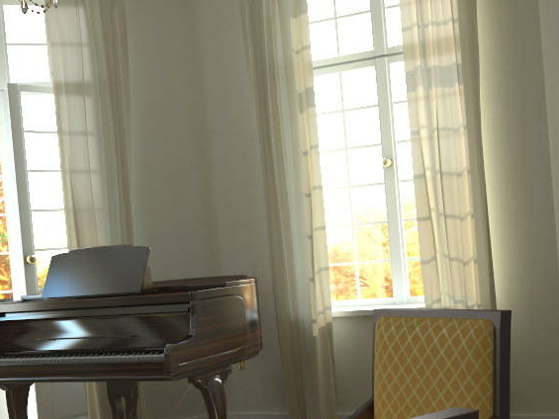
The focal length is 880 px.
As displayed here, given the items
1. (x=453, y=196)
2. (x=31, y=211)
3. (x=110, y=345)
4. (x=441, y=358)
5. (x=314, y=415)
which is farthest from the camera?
(x=31, y=211)

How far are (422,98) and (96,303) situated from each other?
255 centimetres

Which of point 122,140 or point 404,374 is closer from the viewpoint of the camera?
point 404,374

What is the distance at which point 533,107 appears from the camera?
18.6 ft

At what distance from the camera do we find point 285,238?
640 cm

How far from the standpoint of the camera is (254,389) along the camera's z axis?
6.71m

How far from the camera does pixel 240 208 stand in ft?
22.2

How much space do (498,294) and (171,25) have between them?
10.6ft

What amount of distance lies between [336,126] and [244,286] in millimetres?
2106

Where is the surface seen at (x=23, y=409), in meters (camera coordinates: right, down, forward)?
(-1.54, 1.21, 5.41)

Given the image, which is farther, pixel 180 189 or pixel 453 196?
pixel 180 189

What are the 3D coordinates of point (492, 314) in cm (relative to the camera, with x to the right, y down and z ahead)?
(66, 33, 267)

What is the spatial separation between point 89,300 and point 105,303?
0.11 m

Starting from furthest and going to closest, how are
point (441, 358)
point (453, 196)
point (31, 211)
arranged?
point (31, 211)
point (453, 196)
point (441, 358)

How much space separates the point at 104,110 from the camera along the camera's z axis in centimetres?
660

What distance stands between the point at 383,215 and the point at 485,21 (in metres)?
1.59

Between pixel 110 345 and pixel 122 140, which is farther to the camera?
pixel 122 140

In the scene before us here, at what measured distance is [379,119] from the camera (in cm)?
653

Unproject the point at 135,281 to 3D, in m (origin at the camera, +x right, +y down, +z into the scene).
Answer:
(-0.79, 0.40, 4.90)

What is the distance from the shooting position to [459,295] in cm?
573

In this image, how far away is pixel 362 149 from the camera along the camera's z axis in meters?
6.62

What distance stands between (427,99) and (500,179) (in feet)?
2.36

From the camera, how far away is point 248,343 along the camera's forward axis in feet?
16.4
